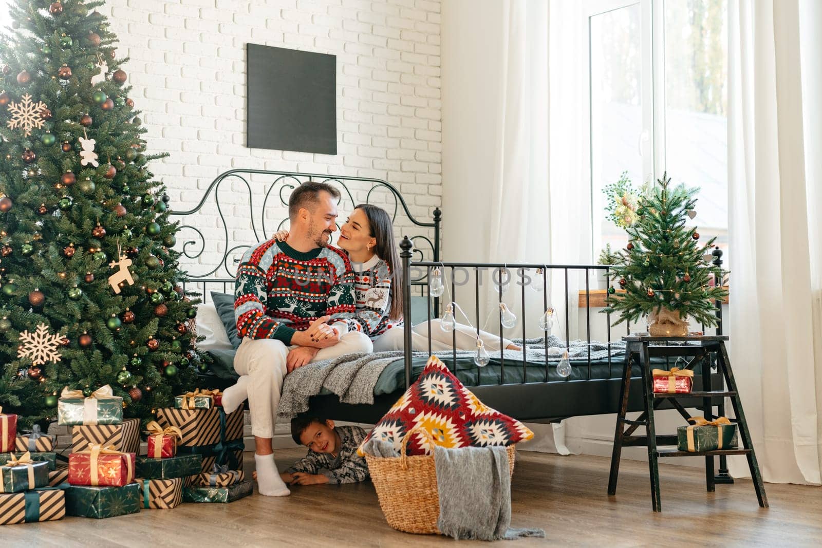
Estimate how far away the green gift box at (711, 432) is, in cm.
296.3
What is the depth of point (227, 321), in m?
3.992
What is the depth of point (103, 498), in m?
2.814
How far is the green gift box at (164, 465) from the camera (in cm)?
299.4
